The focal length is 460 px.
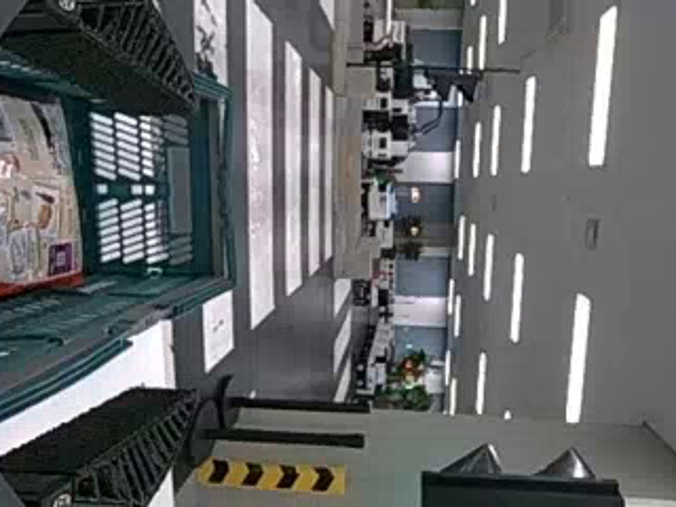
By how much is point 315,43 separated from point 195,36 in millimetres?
2977

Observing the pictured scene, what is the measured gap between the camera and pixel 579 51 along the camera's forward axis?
4.280 m

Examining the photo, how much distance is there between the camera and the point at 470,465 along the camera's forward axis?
1.771 metres

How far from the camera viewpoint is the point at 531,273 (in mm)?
5750

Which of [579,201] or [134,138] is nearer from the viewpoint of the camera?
[134,138]

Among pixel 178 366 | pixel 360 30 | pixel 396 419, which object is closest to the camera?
pixel 178 366

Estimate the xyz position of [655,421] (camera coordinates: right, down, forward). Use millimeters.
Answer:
(2015, 1068, 2742)

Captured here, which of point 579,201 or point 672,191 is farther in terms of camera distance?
point 579,201

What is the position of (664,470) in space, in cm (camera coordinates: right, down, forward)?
(179.1, 119.2, 237.0)

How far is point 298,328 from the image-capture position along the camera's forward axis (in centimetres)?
474.1

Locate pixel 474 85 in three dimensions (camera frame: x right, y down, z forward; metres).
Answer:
(1.863, -2.295, 6.100)

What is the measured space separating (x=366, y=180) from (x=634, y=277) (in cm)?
654.0

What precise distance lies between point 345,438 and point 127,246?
212.8 centimetres

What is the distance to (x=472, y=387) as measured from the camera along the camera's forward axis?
31.494ft

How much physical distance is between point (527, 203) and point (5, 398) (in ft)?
21.470

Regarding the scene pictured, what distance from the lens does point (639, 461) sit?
8.038 feet

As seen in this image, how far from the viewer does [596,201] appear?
3781 millimetres

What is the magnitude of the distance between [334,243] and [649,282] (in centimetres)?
441.8

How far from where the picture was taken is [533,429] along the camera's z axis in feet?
9.354

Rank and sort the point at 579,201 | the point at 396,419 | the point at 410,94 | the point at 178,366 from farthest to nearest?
the point at 410,94 > the point at 579,201 > the point at 396,419 > the point at 178,366

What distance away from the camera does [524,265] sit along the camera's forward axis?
608.2 cm

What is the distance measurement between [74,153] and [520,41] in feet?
24.615

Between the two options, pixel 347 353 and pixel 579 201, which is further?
pixel 347 353
